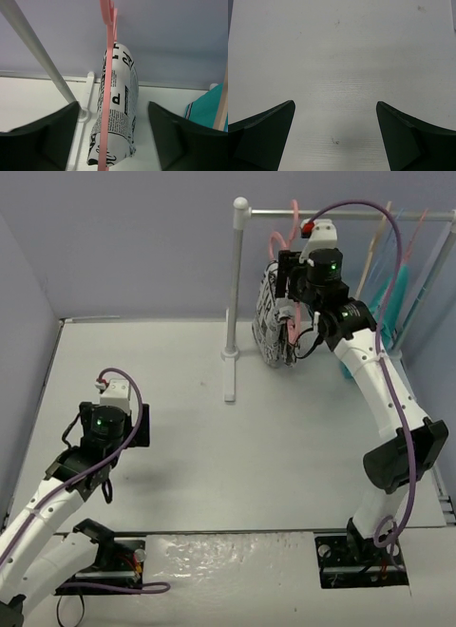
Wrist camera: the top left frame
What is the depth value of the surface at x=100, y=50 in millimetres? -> In this image, the depth of the surface at x=100, y=50 is roughly 468 mm.
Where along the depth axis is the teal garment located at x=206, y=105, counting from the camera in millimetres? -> Looking through the camera, the teal garment located at x=206, y=105 is about 406 mm away.
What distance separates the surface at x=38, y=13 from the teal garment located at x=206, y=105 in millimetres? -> The vector from the surface at x=38, y=13 to the teal garment located at x=206, y=105 has a length of 532 mm.
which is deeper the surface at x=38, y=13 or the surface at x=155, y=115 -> Ranking the surface at x=38, y=13 and the surface at x=155, y=115 by depth, the farther comes out as the surface at x=38, y=13.
